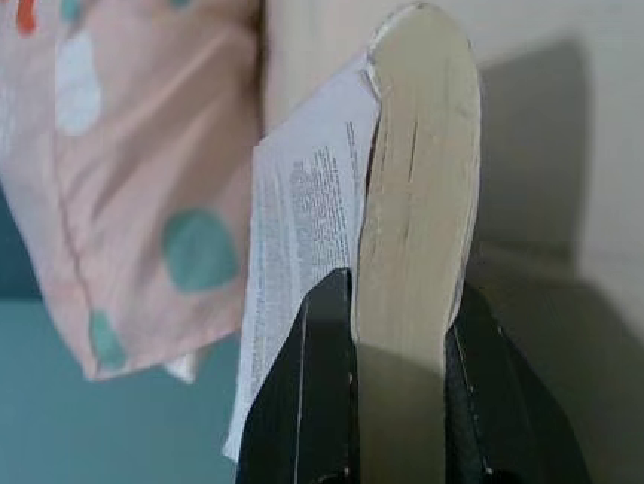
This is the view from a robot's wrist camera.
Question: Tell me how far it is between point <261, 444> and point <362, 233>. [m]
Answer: roughly 0.030 m

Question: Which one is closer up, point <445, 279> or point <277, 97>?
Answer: point <445, 279>

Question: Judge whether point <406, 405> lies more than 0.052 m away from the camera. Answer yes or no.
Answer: yes

